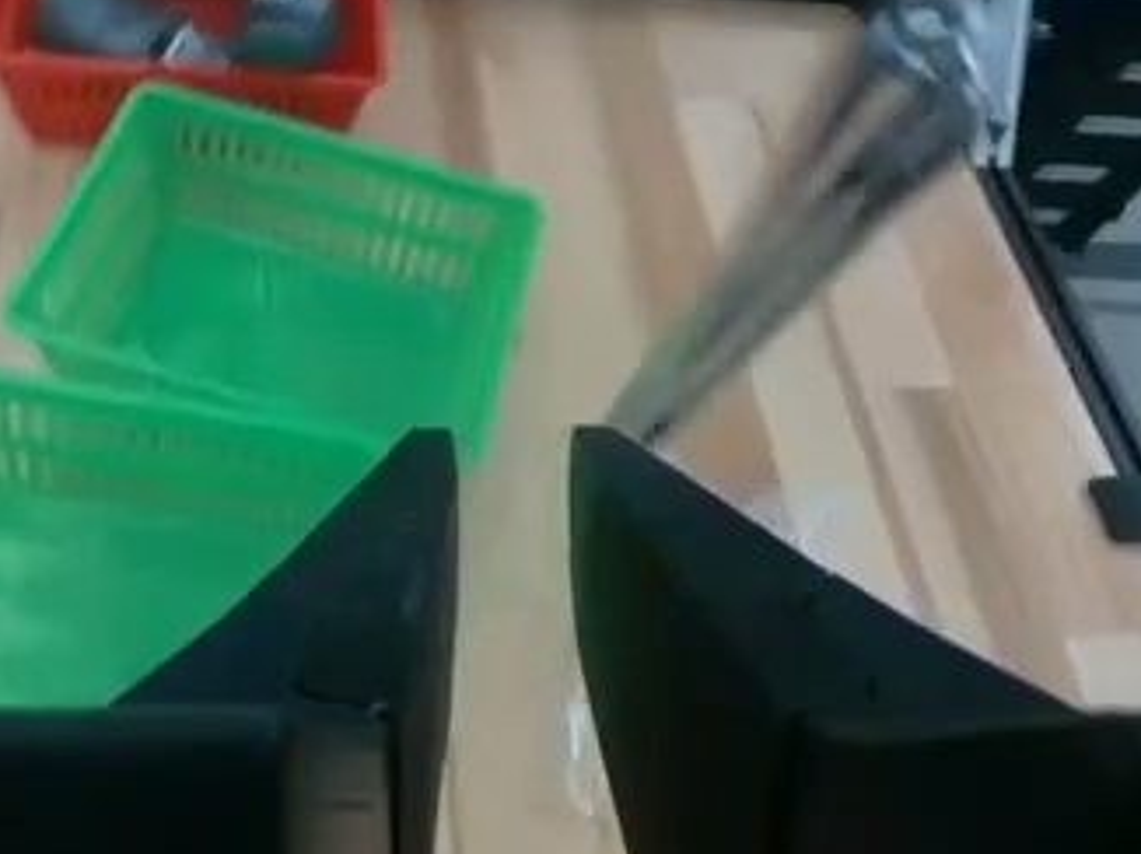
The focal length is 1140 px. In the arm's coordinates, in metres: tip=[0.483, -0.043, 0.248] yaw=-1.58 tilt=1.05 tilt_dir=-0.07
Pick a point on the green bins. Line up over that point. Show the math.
Green bins: pixel (278, 271)
Spot straight below the gripper: below the image
Gap right in the image ≈ -0.040 m
Gap up in the image ≈ 0.226 m
Image right, in the arm's axes = (cos(yaw), sin(yaw)) = (cos(-1.58), sin(-1.58)) = (-0.009, -1.000)
Image up, in the arm's axes = (-sin(yaw), cos(yaw)) = (1.000, -0.009)
Move = gap right × image right + gap up × image up = -0.040 × (-0.009, -1.000) + 0.226 × (1.000, -0.009) = (0.226, 0.038) m
Target = tip + move = (0.483, -0.043) + (0.226, 0.038) = (0.709, -0.005) m
Length of the move = √(0.226² + 0.038²) = 0.229 m
Lined up already (within 0.02 m)? 0.229 ≥ 0.02, so no
